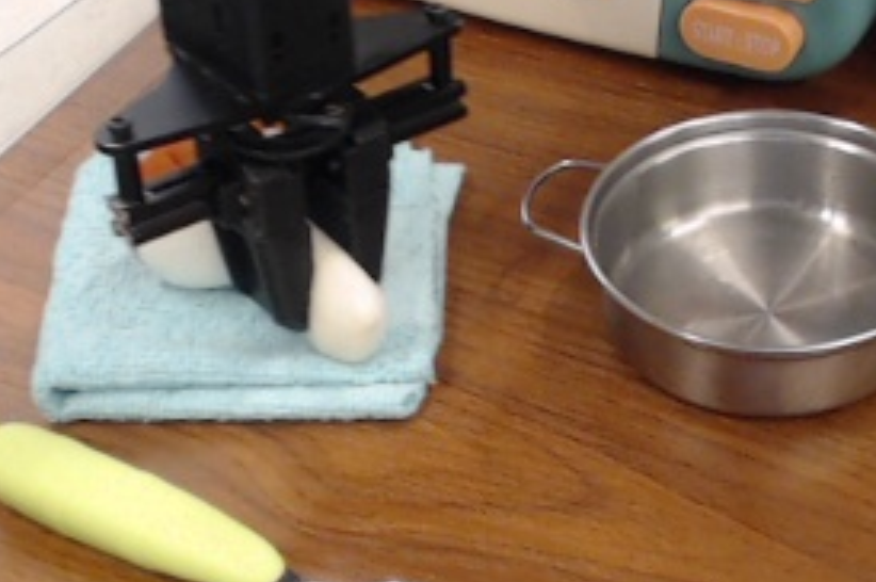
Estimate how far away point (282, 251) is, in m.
0.483
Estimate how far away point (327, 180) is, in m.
0.500
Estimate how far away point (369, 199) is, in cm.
49.4
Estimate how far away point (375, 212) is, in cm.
49.8
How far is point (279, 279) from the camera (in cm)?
48.8
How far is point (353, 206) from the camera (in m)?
0.495
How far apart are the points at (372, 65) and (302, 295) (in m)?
0.061
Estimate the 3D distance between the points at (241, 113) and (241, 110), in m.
0.001
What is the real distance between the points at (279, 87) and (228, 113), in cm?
1.4
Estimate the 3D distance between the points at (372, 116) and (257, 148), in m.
0.032
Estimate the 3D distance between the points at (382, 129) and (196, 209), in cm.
5.1
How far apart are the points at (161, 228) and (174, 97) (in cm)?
3.1
